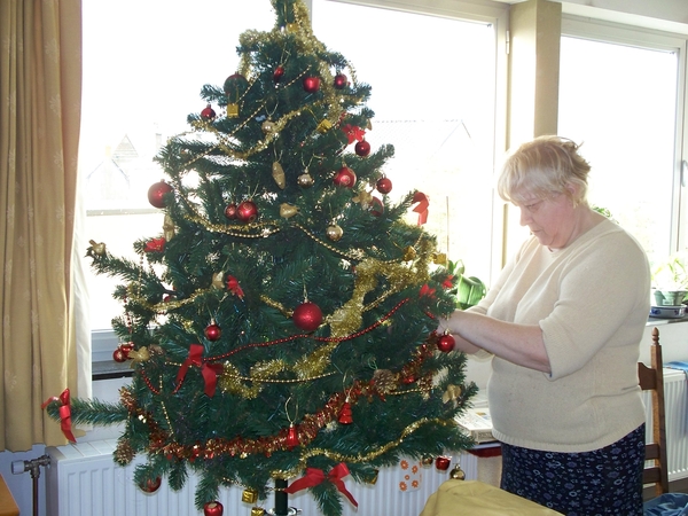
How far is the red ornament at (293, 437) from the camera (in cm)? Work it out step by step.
Endpoints: (291, 423), (295, 446)
Real size ≈ 4.8 cm
Apparent size = sqrt((295 - 291)^2 + (446 - 423)^2) = 23 px
Focal length ≈ 930 px
Distance from the camera = focal length * real size / apparent size = 930 * 4.8 / 23 = 194.1 cm
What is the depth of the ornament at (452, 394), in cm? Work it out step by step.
Endpoints: (443, 393), (460, 393)
Real size ≈ 4.0 cm
Apparent size = 460 - 443 = 17 px
Distance from the camera = focal length * real size / apparent size = 930 * 4.0 / 17 = 218.8 cm
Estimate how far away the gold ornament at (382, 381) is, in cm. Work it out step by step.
Endpoints: (371, 381), (397, 381)
Real size ≈ 5.3 cm
Apparent size = 397 - 371 = 26 px
Distance from the camera = focal length * real size / apparent size = 930 * 5.3 / 26 = 189.6 cm
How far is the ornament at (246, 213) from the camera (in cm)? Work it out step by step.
Endpoints: (247, 200), (247, 222)
Real size ≈ 4.8 cm
Apparent size = 222 - 200 = 22 px
Distance from the camera = focal length * real size / apparent size = 930 * 4.8 / 22 = 202.9 cm
